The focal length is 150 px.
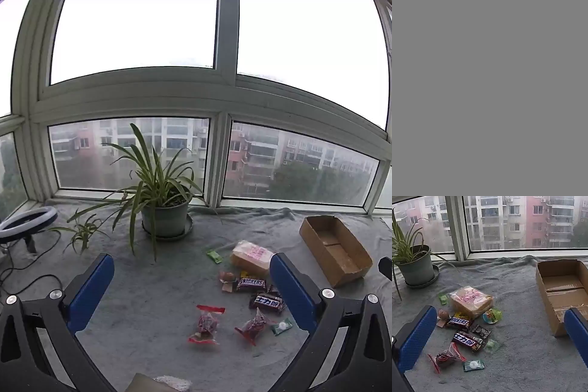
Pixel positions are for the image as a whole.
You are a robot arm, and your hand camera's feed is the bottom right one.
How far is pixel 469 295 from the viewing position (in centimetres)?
42.6

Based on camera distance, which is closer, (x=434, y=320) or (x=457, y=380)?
(x=434, y=320)

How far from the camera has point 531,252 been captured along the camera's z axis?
61.3 centimetres

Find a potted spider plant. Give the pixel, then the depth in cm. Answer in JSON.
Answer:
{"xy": [416, 268], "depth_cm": 47.6}

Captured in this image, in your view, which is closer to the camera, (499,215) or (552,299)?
(552,299)

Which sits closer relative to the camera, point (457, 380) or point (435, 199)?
point (457, 380)

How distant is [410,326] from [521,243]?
0.597 m

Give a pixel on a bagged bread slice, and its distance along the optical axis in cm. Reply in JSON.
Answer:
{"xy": [471, 300], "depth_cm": 41.0}

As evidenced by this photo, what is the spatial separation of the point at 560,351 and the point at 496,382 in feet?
0.514

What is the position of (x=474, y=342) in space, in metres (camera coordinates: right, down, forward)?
(-0.035, 0.112, 0.345)

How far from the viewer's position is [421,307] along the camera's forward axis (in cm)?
45.5

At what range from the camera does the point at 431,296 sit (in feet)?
1.622

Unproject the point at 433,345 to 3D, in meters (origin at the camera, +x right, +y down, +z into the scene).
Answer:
(-0.141, 0.135, 0.356)

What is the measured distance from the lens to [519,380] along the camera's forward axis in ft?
0.915

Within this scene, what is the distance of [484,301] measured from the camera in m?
0.412

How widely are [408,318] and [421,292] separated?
4.79 inches

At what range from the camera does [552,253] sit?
1.975 feet

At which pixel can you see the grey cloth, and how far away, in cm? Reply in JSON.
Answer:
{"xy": [523, 368], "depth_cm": 29.8}

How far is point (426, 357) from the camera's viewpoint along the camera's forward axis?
0.331 meters

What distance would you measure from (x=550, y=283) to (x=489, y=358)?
309 mm
